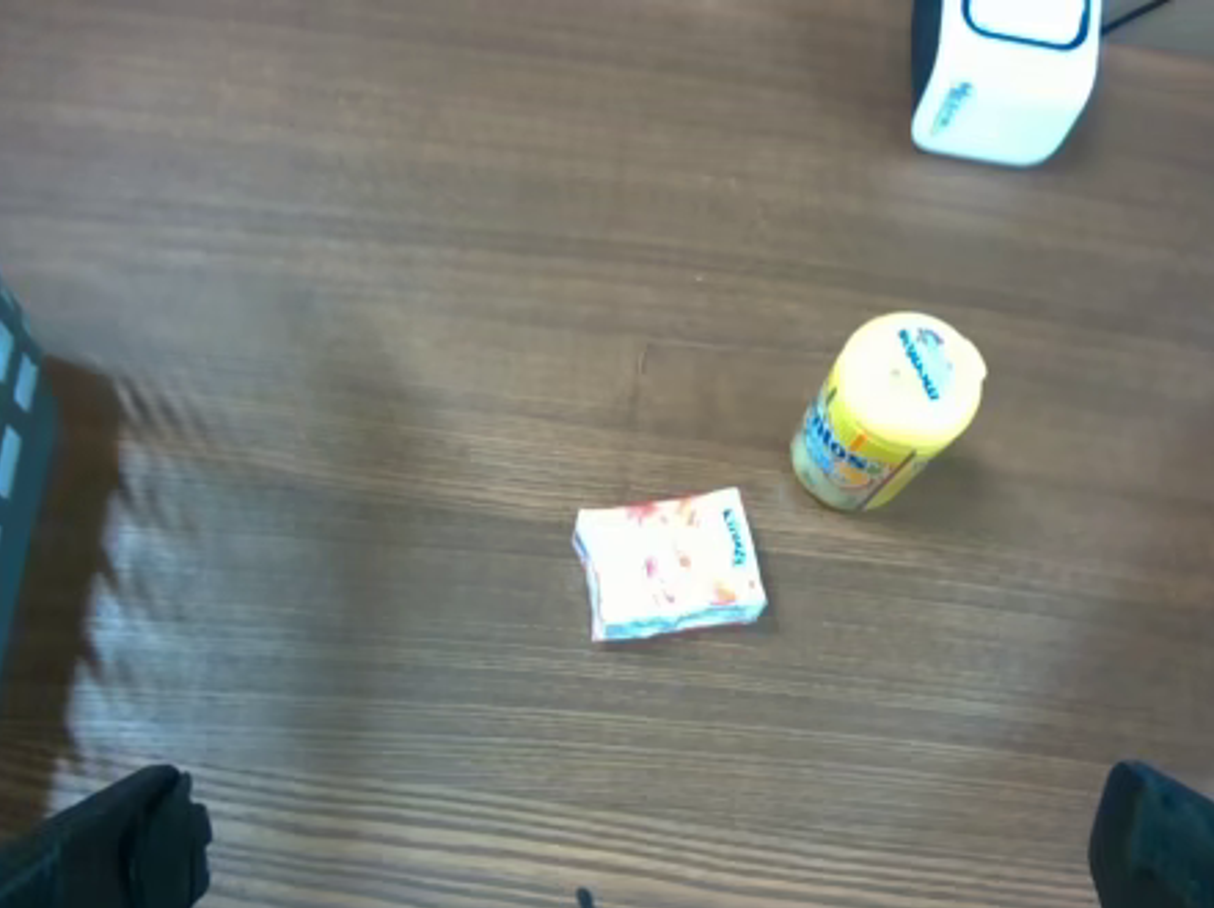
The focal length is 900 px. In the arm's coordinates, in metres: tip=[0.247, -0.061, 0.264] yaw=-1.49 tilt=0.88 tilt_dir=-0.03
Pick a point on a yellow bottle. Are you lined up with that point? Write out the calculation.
Yellow bottle: pixel (896, 408)
Spot straight below the gripper: (549, 866)
Error right in the picture ~ 0.120 m
Error up in the picture ~ 0.162 m
Picture right, in the arm's axes = (cos(yaw), sin(yaw)) = (cos(-1.49), sin(-1.49)) = (0.081, -0.997)
Picture up, in the arm's axes = (-sin(yaw), cos(yaw)) = (0.997, 0.081)
Move = error right * picture right + error up * picture up = 0.120 * (0.081, -0.997) + 0.162 * (0.997, 0.081) = (0.171, -0.107) m
Target = tip + move = (0.247, -0.061) + (0.171, -0.107) = (0.418, -0.168) m
Length of the move = sqrt(0.171**2 + (-0.107)**2) = 0.202 m
Lined up (within 0.02 m)? 0.202 >= 0.02, so no
